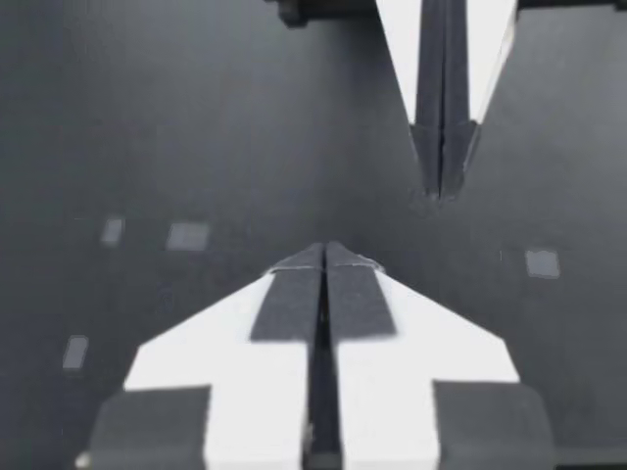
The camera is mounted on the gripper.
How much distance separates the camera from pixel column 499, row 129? 42.6 cm.
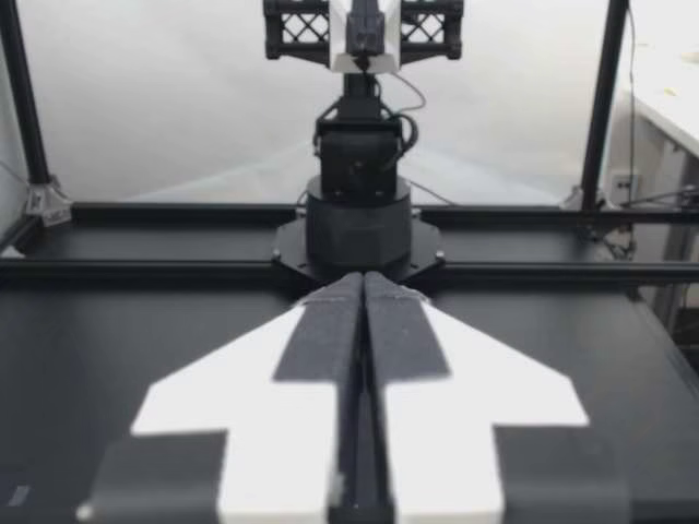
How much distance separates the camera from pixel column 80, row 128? 98.5 cm.
